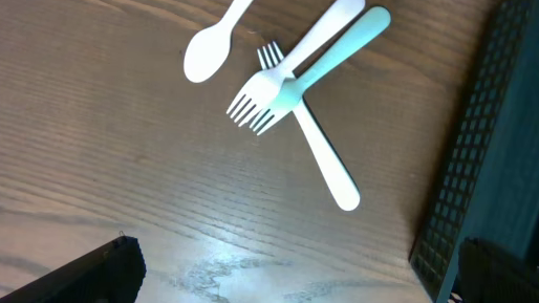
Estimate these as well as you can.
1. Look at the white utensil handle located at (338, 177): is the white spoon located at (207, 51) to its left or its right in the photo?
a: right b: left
b: left
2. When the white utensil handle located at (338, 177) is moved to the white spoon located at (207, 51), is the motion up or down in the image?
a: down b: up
b: up
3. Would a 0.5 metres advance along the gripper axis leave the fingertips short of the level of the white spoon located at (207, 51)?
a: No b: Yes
a: No
